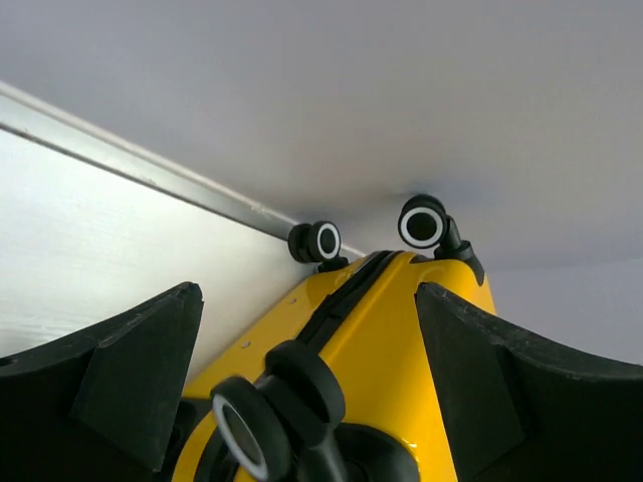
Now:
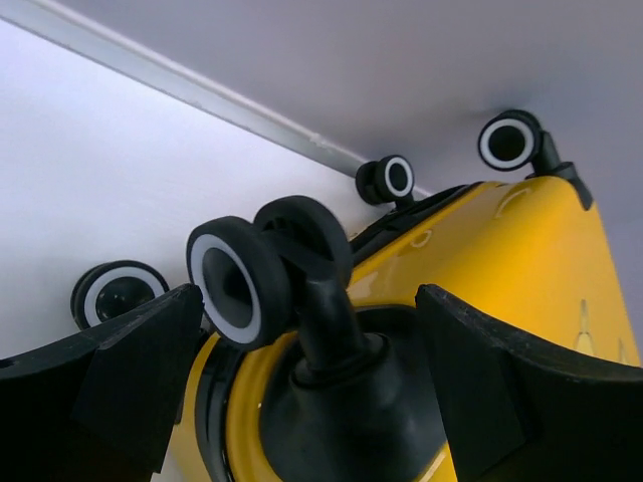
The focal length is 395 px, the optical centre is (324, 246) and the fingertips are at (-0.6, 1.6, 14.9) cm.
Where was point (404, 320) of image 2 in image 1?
[369, 441]
